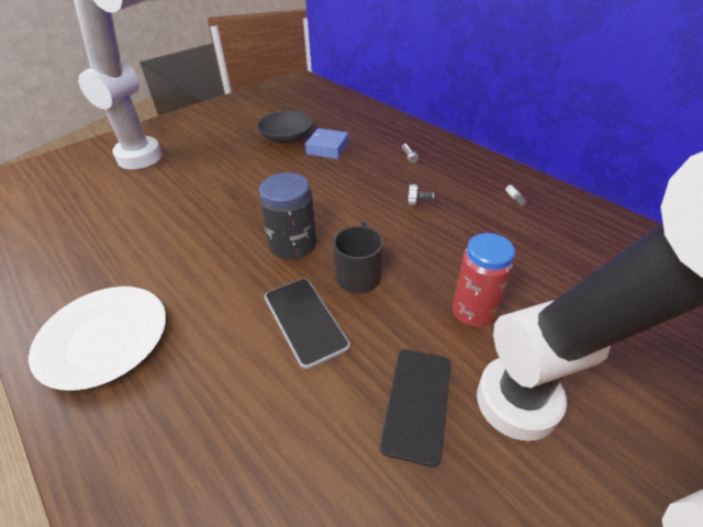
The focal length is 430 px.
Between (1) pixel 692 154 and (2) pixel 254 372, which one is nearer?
(2) pixel 254 372

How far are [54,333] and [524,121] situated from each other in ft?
3.092

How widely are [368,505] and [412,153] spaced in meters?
0.695

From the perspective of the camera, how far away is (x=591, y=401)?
1.741 feet

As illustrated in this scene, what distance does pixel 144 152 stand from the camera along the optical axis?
3.036 ft

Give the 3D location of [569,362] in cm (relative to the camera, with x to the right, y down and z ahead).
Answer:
(20.7, 9.4, 40.6)

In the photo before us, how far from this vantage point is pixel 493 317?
0.609 meters

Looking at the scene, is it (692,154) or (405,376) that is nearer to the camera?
(405,376)

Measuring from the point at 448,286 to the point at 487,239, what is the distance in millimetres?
138

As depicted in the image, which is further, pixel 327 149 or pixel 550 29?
pixel 327 149

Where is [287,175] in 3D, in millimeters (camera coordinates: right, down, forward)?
(-103, -141, 684)

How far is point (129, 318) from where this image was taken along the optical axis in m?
0.633

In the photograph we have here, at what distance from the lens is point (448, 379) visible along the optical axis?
0.548 m

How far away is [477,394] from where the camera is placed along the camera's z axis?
53.5cm

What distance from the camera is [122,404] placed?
538mm

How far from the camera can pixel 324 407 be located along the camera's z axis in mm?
530

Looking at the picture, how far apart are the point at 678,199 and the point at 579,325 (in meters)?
0.145
